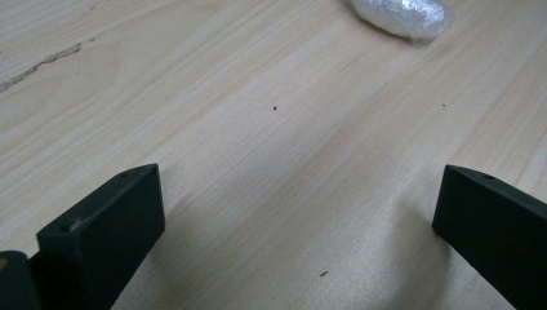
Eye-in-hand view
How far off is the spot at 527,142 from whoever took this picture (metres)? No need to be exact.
0.11 m or so.

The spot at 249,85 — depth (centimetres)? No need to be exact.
12 cm, roughly.

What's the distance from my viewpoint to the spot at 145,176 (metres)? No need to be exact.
It's about 0.07 m away.

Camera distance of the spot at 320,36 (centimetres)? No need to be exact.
It's roughly 14 cm from the lens.

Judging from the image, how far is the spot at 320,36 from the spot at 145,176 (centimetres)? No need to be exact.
About 11 cm apart.

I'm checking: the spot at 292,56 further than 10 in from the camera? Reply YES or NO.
NO

